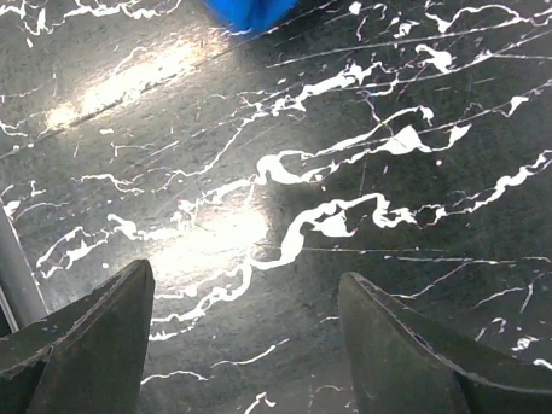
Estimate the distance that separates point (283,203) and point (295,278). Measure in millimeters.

46

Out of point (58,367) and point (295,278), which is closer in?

point (58,367)

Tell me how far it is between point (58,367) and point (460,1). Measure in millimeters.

272

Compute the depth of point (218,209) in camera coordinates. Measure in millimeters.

289

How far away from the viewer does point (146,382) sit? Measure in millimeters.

303

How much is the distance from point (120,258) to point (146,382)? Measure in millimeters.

84

